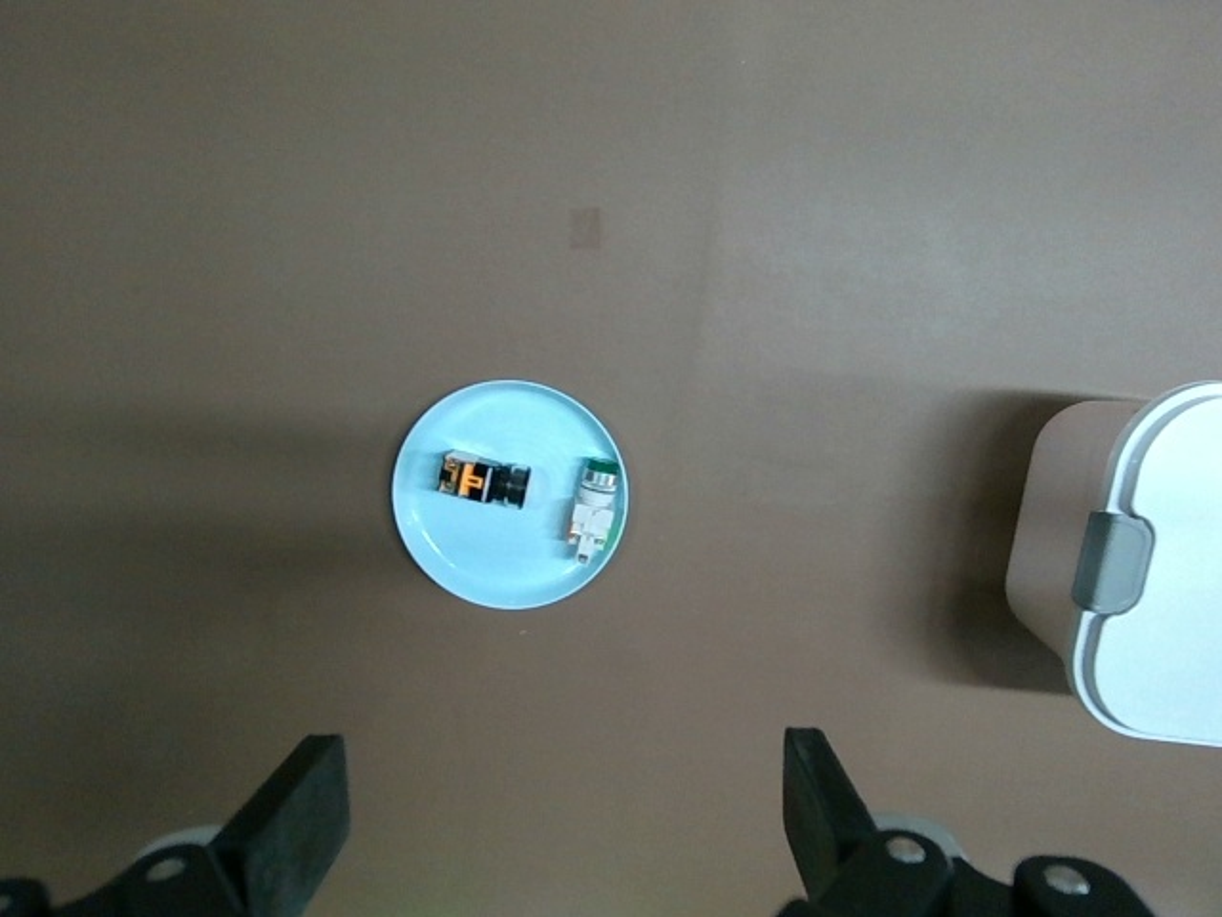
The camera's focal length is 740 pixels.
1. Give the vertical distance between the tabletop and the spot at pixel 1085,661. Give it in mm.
Its height is 148 mm.
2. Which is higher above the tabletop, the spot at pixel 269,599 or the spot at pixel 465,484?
The spot at pixel 465,484 is higher.
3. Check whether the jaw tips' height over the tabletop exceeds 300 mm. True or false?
True
